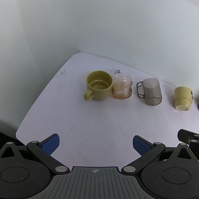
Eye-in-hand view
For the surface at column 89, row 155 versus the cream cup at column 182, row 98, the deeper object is the cream cup at column 182, row 98.
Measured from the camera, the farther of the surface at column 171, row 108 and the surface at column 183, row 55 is the surface at column 171, row 108.
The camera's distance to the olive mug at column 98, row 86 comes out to 43 centimeters.
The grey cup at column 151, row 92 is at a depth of 38 centimeters.
